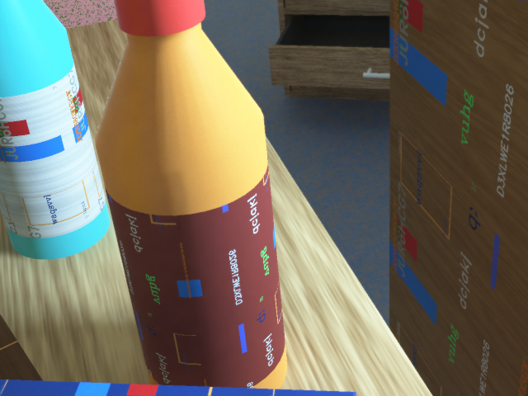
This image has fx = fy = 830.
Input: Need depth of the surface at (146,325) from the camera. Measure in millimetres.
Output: 335 millimeters.
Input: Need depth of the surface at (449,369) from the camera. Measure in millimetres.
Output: 926 millimeters.
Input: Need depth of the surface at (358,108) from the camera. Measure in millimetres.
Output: 2081 millimeters.
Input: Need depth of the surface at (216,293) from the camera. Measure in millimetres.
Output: 315 millimeters.
